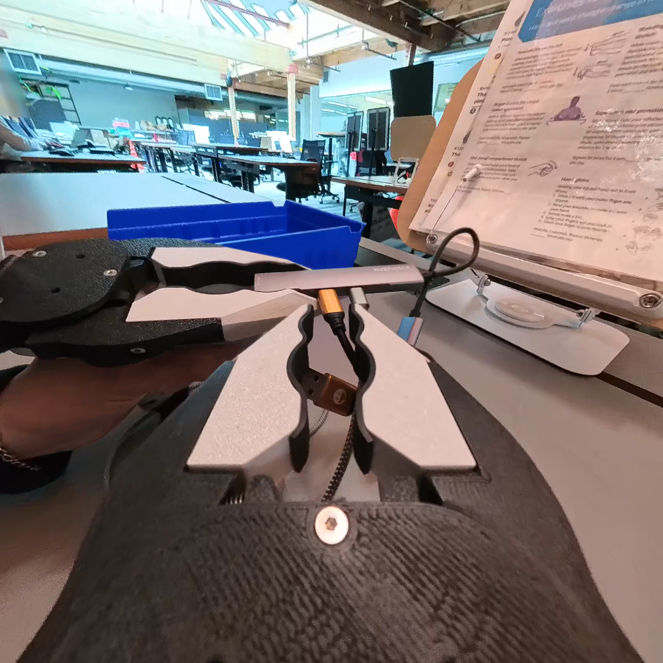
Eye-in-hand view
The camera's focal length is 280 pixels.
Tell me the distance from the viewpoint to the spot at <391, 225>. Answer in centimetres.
280.2 cm
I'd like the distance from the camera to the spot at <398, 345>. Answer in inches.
4.0 in
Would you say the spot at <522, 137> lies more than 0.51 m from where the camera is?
No
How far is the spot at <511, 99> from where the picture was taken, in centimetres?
30.3 cm
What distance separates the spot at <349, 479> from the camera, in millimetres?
190 mm
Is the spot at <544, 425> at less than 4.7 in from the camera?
No
